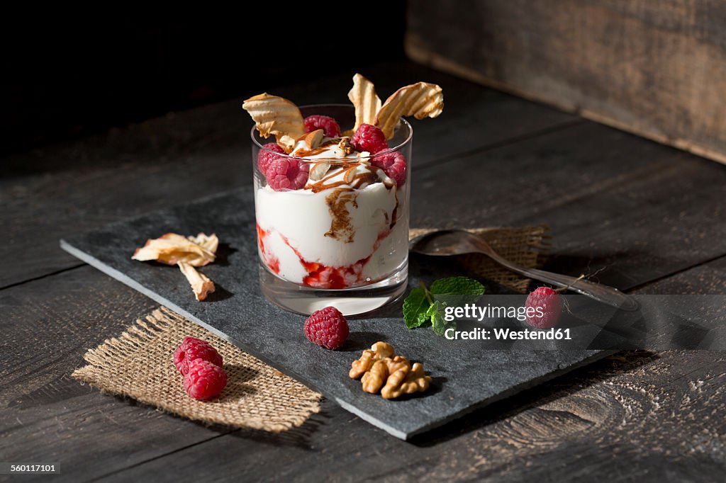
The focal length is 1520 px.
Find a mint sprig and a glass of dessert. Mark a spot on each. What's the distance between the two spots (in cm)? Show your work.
Mint sprig: pixel (434, 307), depth ≈ 74.7 cm
Glass of dessert: pixel (334, 195), depth ≈ 71.3 cm
Offset in the image plane ≈ 7.2 cm
Depth offset = 74.7 - 71.3 = 3.4 cm
Distance = sqrt(offset in the image plane^2 + depth offset^2) = sqrt(7.2^2 + 3.4^2) = 8.0 cm
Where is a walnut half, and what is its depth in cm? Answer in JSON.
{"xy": [388, 372], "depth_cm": 69.4}
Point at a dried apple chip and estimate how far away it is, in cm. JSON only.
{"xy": [179, 249], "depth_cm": 82.0}
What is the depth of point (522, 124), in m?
1.095
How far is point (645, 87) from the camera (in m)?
1.073
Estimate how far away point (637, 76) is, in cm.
107.7
